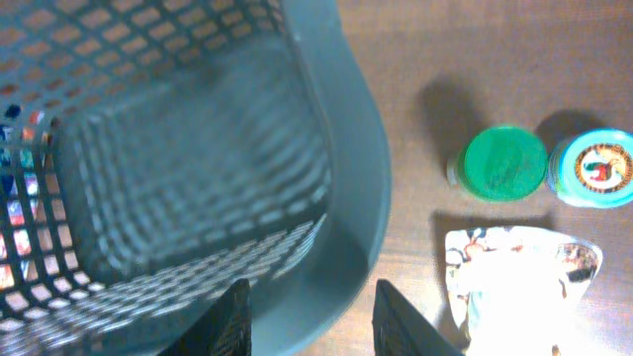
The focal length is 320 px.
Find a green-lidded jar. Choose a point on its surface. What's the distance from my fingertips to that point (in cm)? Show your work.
Where the fingertips would meet: pixel (312, 295), depth ≈ 9.5 cm
Green-lidded jar: pixel (497, 167), depth ≈ 27.4 cm
Forward = object depth − fingertip depth = 27.4 − 9.5 = 17.9 cm
Right of the fingertips ≈ 15.9 cm
Down from the fingertips ≈ -4.3 cm
Total distance = √(forward² + right² + down²) = √(17.9² + 15.9² + (-4.3)²) = 24.3 cm
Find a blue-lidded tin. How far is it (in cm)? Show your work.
Location: (589, 174)
Opposite edges: (589, 132), (589, 207)
Apparent size = 207 − 132 = 75 px
Physical size ≈ 7.2 cm
Distance from the camera = focal length × physical size / apparent size = 320 × 7.2 / 75 = 30.7 cm
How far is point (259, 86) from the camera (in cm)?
38.7
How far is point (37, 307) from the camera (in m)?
0.350
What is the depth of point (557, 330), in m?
0.328
